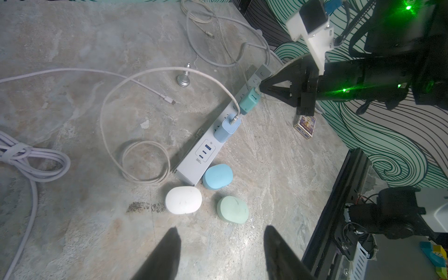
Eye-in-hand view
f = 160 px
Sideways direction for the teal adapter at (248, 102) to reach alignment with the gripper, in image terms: left.
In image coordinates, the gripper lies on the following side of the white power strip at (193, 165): right.
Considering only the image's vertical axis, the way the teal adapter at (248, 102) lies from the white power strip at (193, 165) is up.
